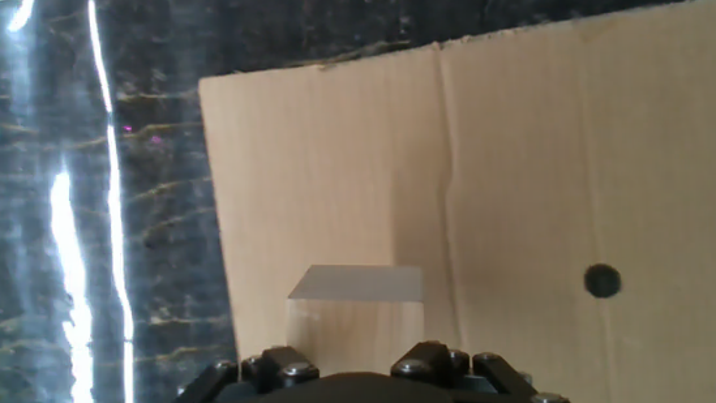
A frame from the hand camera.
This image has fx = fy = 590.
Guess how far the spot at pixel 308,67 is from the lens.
357mm
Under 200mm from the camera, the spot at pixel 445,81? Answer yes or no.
no
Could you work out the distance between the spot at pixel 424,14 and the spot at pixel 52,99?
240mm
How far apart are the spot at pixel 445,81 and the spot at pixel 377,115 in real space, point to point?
45mm
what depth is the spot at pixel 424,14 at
353mm
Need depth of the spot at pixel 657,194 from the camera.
347mm
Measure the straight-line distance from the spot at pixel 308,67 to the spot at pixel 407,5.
70mm
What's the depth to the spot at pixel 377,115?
356mm
